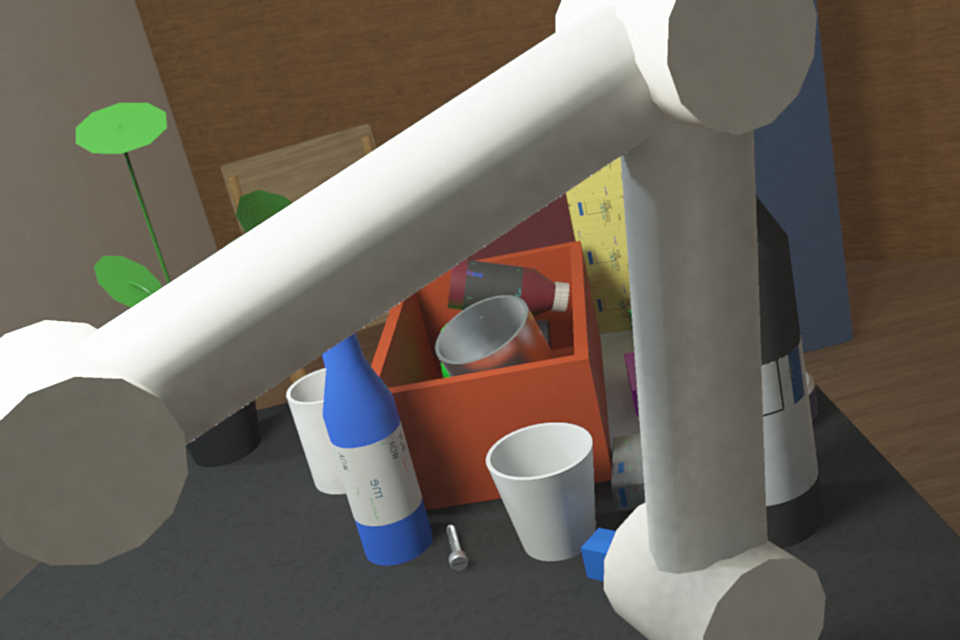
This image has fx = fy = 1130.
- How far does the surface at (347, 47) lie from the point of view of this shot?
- 4175 mm
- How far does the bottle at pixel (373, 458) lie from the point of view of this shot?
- 917 mm
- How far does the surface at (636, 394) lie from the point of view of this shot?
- 1081 mm
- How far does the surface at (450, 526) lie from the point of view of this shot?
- 970 mm
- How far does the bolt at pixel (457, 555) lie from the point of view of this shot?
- 920 mm
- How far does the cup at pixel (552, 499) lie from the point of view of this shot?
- 876 mm
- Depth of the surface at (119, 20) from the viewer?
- 4464 mm
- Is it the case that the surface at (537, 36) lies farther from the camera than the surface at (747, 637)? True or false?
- true
